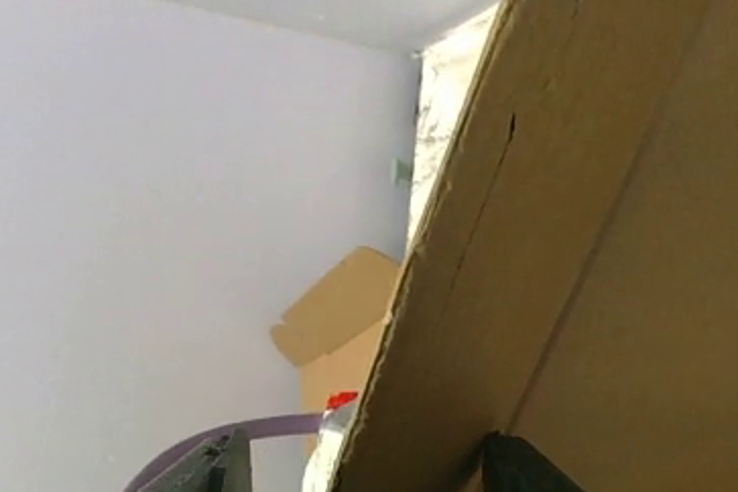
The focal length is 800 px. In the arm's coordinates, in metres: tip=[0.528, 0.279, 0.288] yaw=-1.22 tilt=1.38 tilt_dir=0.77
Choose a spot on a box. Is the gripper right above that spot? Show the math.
Box: pixel (726, 259)
Where the gripper would land: (695, 464)
Gap right in the image ≈ 0.033 m
Gap up in the image ≈ 0.037 m
Image right, in the arm's axes = (cos(yaw), sin(yaw)) = (cos(-1.22), sin(-1.22)) = (0.344, -0.939)
Image up, in the arm's axes = (-sin(yaw), cos(yaw)) = (0.939, 0.344)
Move = gap right * image right + gap up * image up = 0.033 * (0.344, -0.939) + 0.037 * (0.939, 0.344) = (0.046, -0.018) m
Target = tip + move = (0.528, 0.279) + (0.046, -0.018) = (0.574, 0.261) m
Length of the move = sqrt(0.046^2 + (-0.018)^2) = 0.049 m
Lined up (within 0.02 m)? 0.049 >= 0.02, so no
